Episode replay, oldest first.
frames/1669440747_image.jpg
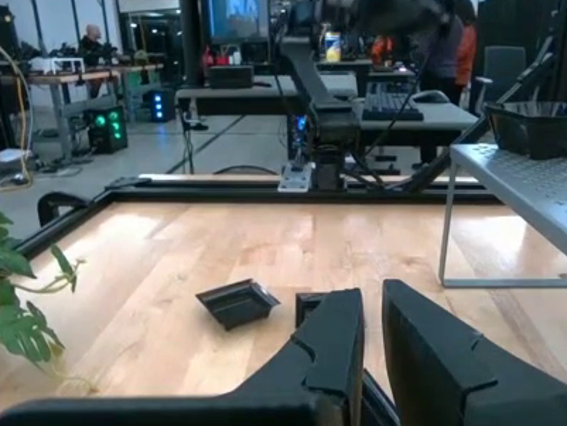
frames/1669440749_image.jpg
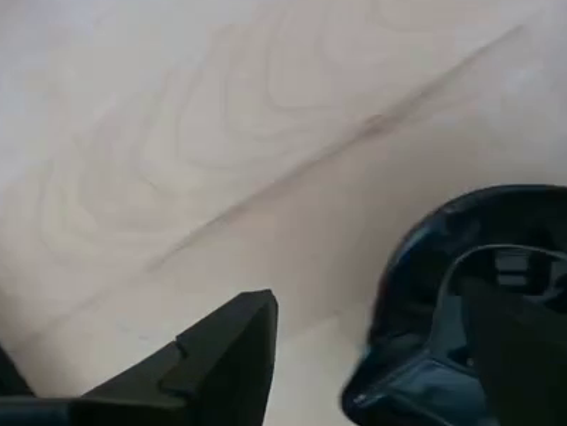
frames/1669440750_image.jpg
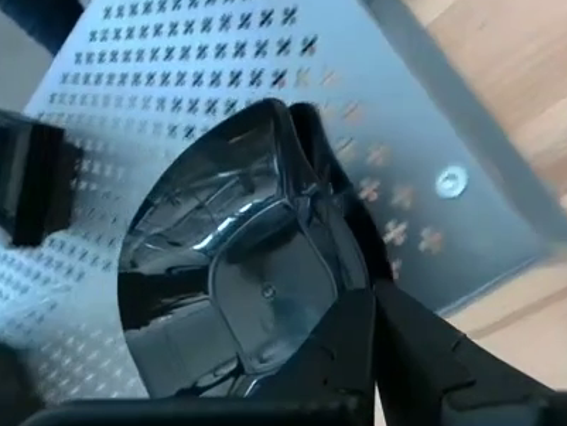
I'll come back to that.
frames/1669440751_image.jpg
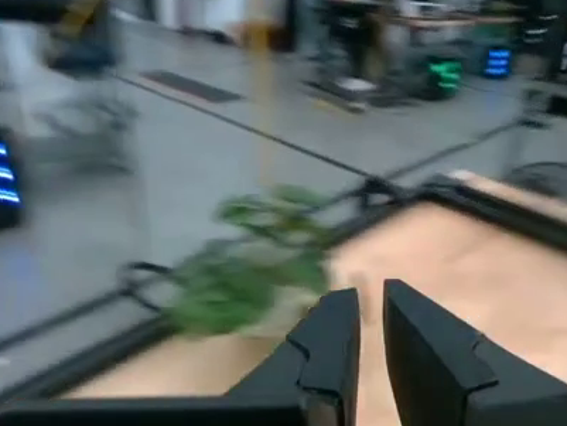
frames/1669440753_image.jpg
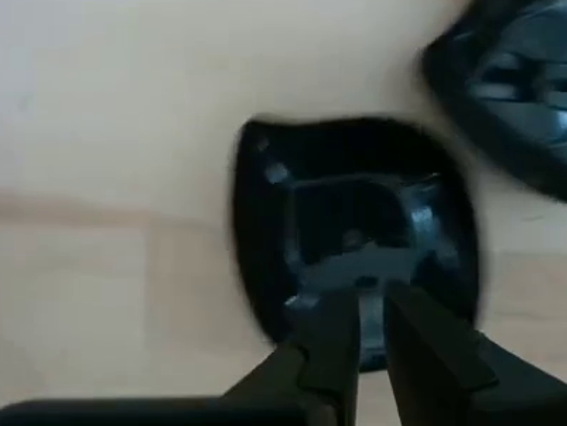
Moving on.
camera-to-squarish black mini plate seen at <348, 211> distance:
157 mm.
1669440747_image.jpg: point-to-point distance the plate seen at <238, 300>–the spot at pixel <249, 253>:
141 mm.
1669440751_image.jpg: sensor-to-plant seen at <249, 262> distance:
378 mm.
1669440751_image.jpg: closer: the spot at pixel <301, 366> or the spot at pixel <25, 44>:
The spot at pixel <301, 366>.
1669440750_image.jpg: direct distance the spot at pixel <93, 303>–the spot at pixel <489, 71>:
258 mm.
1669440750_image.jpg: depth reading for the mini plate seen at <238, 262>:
139 mm.
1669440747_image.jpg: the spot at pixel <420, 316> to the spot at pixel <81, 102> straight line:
5400 mm.
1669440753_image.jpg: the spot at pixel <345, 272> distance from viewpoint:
159 mm.
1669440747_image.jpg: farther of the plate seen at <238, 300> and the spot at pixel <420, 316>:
The plate seen at <238, 300>.
